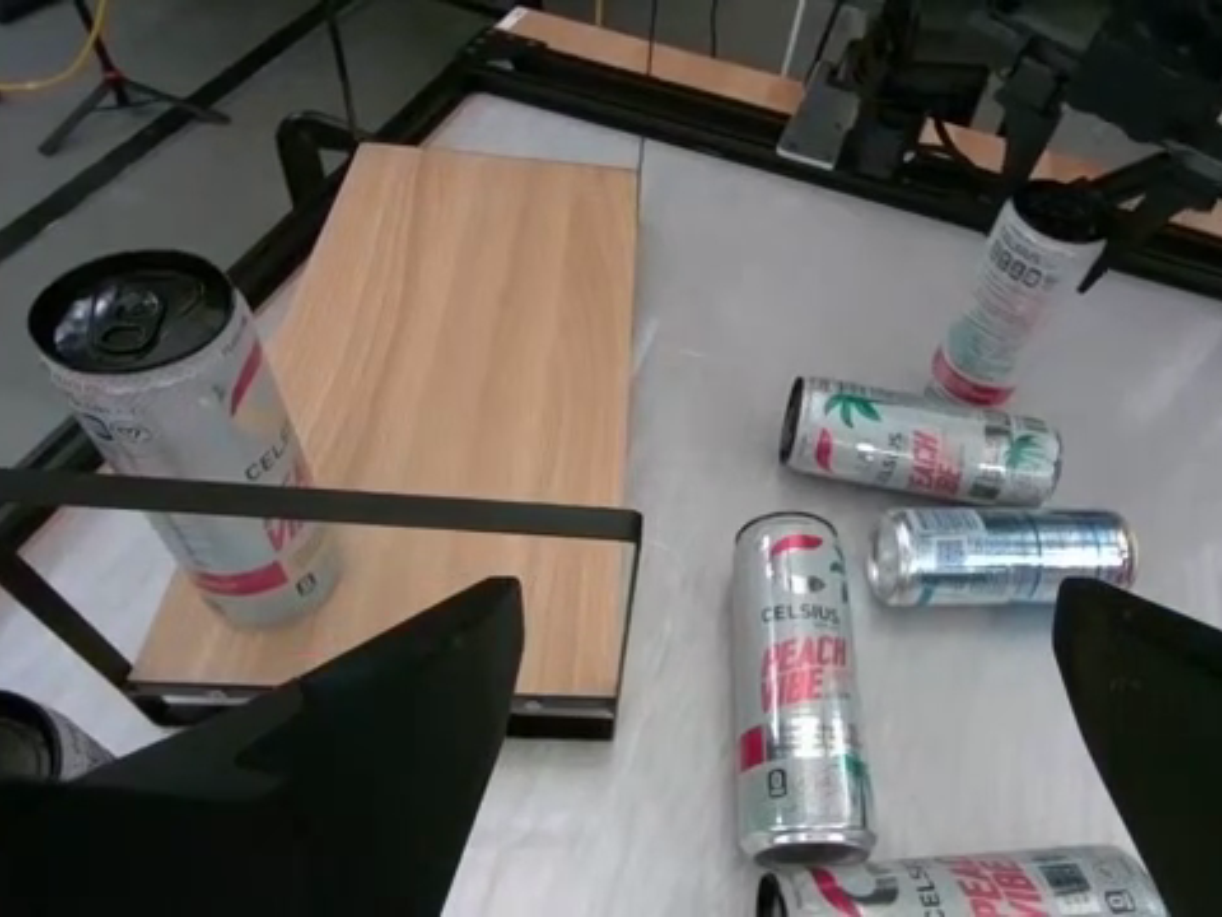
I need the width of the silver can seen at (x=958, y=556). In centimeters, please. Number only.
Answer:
5.0
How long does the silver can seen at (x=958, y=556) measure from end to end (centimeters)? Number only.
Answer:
14.3
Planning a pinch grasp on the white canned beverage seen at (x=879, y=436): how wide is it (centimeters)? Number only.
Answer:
5.3
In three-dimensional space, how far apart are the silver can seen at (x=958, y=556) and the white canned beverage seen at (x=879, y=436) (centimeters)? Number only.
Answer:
8.1
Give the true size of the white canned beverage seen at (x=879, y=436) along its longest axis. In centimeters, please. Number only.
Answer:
15.9
